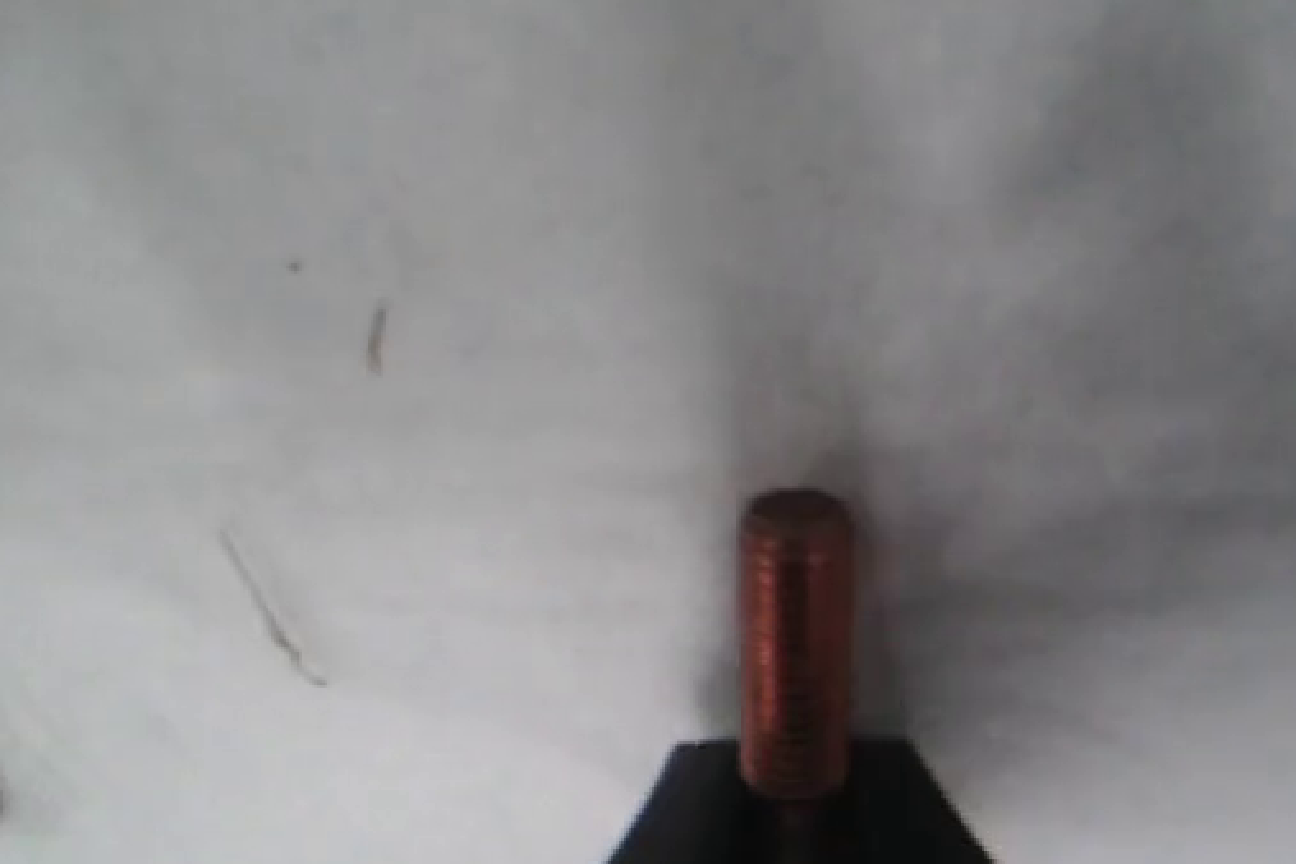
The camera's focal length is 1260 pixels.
Question: Let me know the length of the copper-coloured hex-head bolt at x=796, y=550.
Answer: 26 mm

